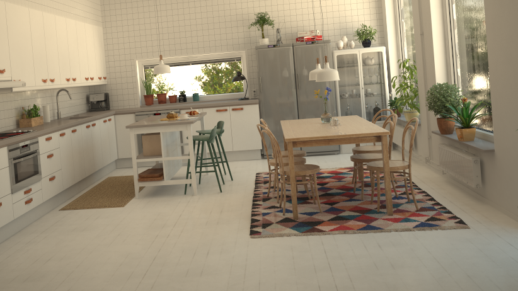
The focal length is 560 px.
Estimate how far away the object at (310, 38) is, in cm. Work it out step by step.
Endpoints: (295, 40), (322, 37)
Physical span ≈ 42.0 cm
Span in pixels = √((322 − 295)² + (40 − 37)²) = 27 px
Distance = focal length × physical span / span in pixels = 560 × 42.0 / 27 = 871.1 cm
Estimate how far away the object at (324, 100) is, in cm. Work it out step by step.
Endpoints: (325, 87), (329, 122)
Physical span ≈ 37.5 cm
Span in pixels = √((329 − 325)² + (122 − 87)²) = 35 px
Distance = focal length × physical span / span in pixels = 560 × 37.5 / 35 = 600.0 cm
